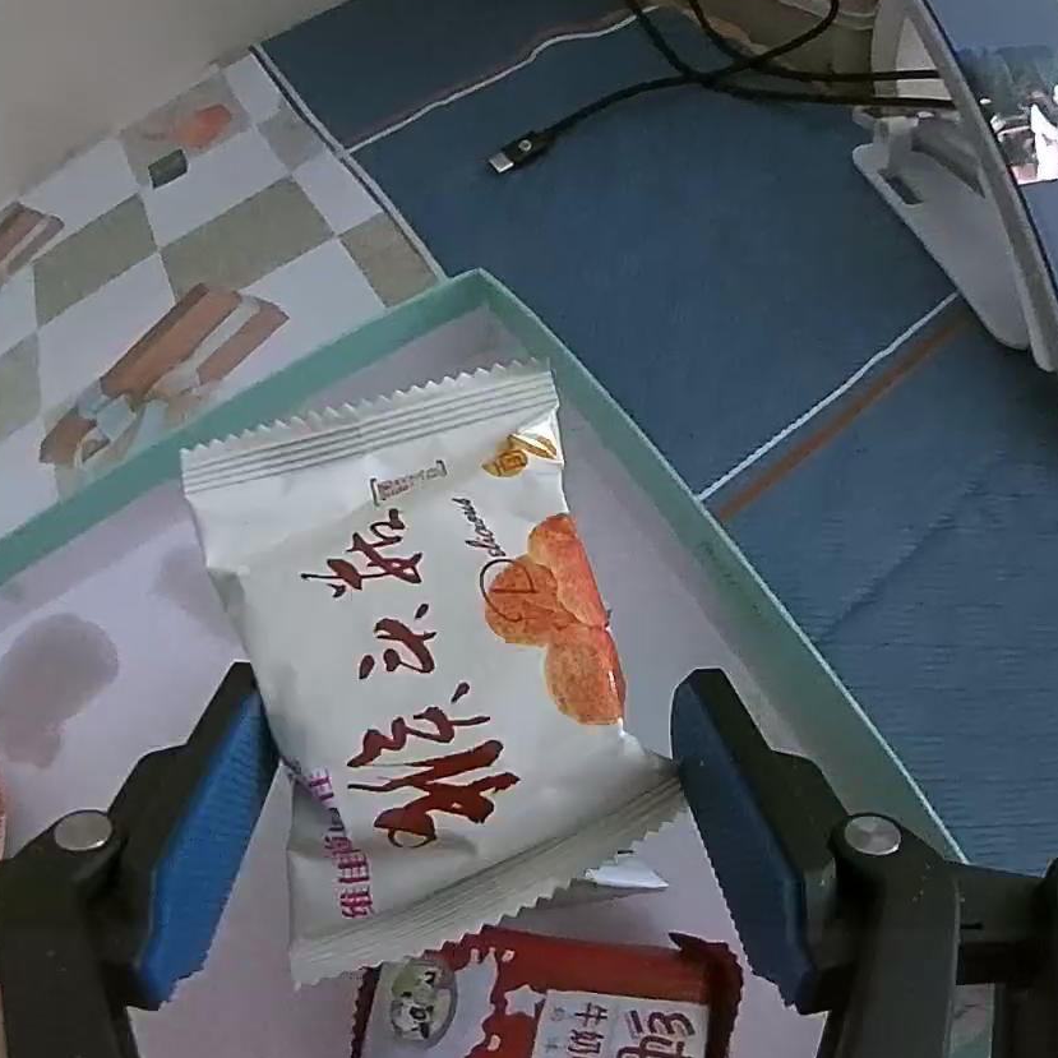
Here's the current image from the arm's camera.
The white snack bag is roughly 0.051 m across.
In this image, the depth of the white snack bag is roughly 0.109 m.
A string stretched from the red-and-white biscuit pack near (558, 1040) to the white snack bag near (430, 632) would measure 0.085 m.
